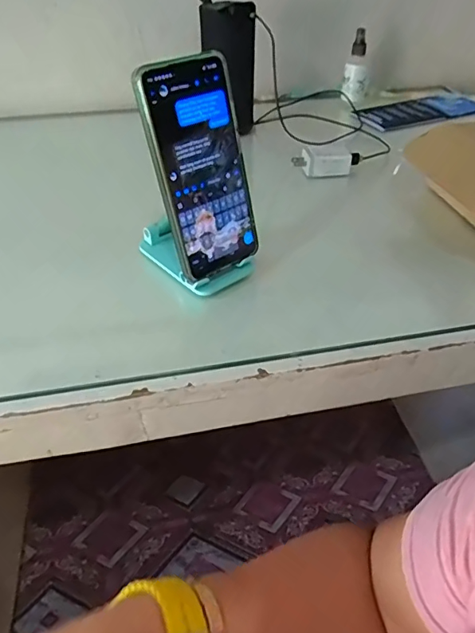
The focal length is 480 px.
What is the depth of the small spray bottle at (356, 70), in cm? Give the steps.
Edges: (362, 27), (352, 103)
Actual size across the view ≈ 12.6 cm
Size in pixels = √((362 − 352)² + (103 − 27)²) = 77 px
Depth = focal length × actual size ÷ size in pixels = 480 × 12.6 ÷ 77 = 78.5 cm
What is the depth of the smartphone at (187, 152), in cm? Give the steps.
Edges: (176, 58), (221, 272)
Actual size across the view ≈ 17.9 cm
Size in pixels = √((221 − 176)² + (272 − 58)²) = 219 px
Depth = focal length × actual size ÷ size in pixels = 480 × 17.9 ÷ 219 = 39.2 cm
